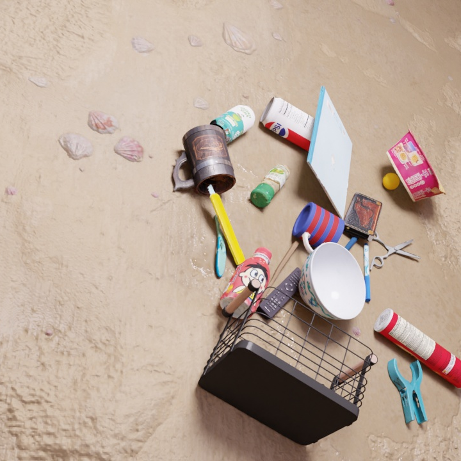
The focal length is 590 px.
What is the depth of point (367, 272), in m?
1.212
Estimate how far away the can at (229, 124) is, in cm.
119.9
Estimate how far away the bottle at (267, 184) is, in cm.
117.7
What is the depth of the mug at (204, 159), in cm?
109.1
